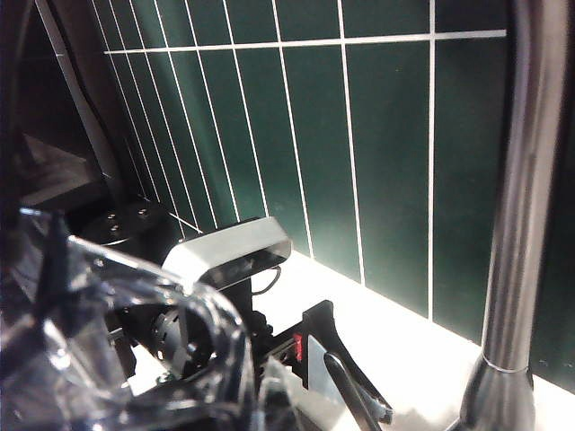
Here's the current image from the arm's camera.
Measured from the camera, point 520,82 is 15.2 cm away.
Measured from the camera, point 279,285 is 55.0 cm away.
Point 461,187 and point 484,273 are 6.9 cm apart.
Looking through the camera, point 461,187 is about 29.3 cm away.
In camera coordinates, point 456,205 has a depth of 30.1 cm.
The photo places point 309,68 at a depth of 36.6 cm.
